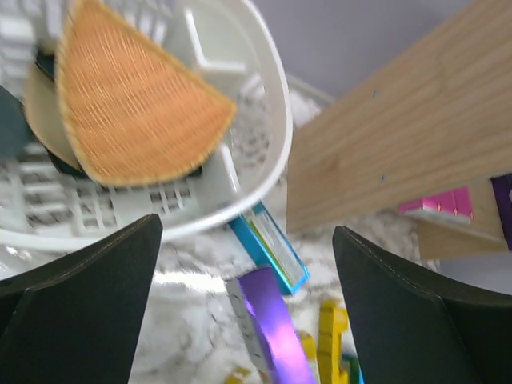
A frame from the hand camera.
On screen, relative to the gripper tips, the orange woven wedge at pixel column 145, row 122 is higher.
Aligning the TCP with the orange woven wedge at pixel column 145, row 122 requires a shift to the left.
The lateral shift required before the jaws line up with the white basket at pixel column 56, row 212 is 0.240 meters to the left.
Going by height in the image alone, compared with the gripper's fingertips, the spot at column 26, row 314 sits lower.
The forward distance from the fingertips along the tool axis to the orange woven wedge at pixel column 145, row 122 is 0.247 meters.
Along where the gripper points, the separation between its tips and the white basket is 0.147 meters.
